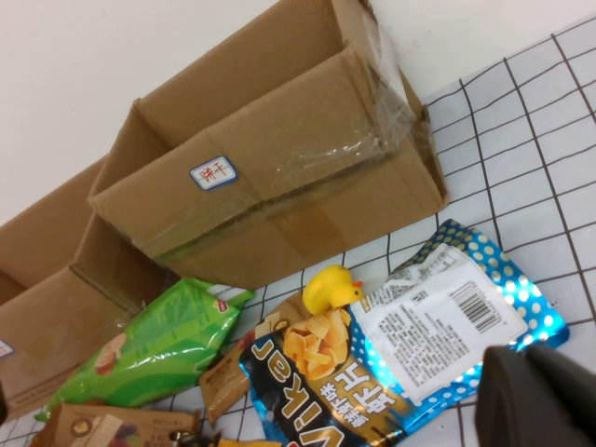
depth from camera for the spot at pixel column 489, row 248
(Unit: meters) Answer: 0.393 m
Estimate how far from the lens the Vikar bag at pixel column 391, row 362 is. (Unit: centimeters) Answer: 39.1 cm
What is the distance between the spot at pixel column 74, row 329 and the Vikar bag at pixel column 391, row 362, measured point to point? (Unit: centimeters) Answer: 36.7 cm
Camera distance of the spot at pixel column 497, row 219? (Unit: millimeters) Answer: 476 mm
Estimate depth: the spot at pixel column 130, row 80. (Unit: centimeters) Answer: 64.4 cm
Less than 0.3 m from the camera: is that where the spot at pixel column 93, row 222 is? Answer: no
